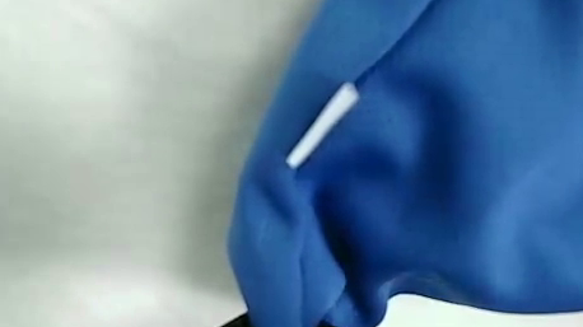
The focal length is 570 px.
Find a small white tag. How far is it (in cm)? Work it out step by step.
Position in the image: (346, 97)
Opposite edges: (290, 167), (354, 87)
Apparent size = sqrt((354 - 290)^2 + (167 - 87)^2) = 102 px
Physical size ≈ 2.0 cm
Depth = focal length * physical size / apparent size = 570 * 2.0 / 102 = 11.2 cm
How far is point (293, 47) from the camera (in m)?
0.112
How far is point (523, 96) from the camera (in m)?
0.119
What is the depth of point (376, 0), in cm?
10.6
